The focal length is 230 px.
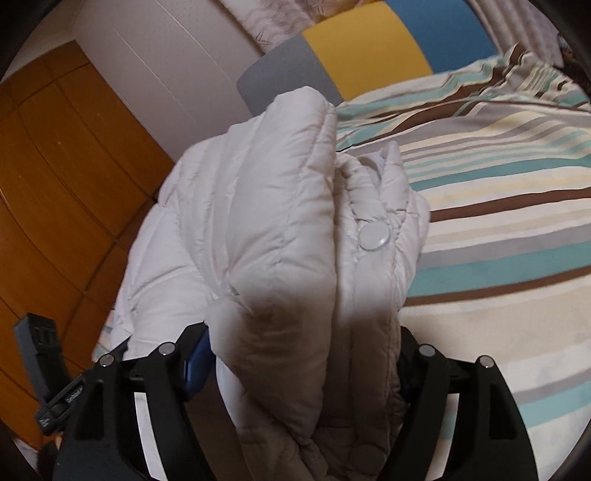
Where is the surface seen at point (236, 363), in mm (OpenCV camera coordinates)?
(-20, 40, 70)

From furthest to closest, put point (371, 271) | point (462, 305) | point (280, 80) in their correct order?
point (280, 80), point (462, 305), point (371, 271)

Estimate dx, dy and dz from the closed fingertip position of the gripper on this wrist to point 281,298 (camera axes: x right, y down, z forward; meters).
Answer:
(-0.006, -0.020, -0.057)

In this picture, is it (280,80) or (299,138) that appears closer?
(299,138)

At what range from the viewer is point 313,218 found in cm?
8.2

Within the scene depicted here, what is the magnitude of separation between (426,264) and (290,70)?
2.952 ft

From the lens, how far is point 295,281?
2.91 inches

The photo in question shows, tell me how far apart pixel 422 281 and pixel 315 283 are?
125 millimetres

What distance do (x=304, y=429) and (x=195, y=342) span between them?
0.180 feet

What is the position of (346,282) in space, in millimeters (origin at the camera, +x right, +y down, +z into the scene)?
(20, 14, 89)

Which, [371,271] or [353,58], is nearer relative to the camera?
[371,271]

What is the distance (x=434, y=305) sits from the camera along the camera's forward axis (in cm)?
13.9

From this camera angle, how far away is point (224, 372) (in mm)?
74

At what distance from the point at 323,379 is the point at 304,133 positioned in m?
0.100

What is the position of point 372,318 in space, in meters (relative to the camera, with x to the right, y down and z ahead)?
(0.029, 0.027, 0.081)

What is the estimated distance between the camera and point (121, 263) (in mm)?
1076

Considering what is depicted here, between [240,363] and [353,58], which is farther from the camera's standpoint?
[353,58]

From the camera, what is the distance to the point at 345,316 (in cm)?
8.5

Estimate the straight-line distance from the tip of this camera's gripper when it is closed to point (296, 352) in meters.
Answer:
0.058

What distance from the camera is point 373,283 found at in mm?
87

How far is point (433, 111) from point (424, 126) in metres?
0.049

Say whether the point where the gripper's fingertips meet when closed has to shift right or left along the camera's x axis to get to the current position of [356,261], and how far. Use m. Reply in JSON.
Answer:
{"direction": "right", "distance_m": 0.024}

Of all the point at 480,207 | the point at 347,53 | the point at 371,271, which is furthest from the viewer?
the point at 347,53

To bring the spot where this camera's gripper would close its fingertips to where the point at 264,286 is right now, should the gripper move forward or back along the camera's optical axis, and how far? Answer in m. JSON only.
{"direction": "back", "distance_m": 0.055}

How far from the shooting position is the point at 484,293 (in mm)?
118

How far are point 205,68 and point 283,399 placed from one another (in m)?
1.484

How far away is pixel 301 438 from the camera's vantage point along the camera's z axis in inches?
2.57
